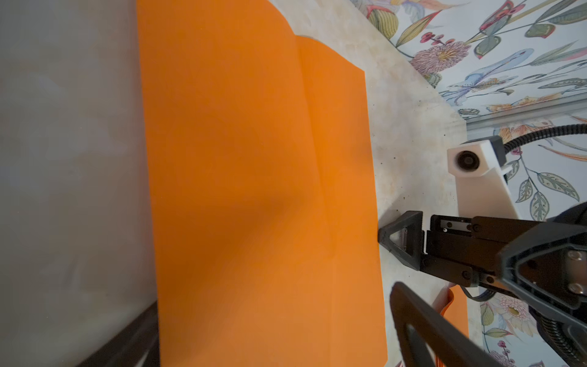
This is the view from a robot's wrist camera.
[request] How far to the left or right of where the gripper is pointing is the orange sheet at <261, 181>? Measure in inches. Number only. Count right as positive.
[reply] -0.7
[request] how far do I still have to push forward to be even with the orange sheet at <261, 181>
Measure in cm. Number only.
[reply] 4.4
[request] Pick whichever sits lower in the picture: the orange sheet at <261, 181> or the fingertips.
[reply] the fingertips
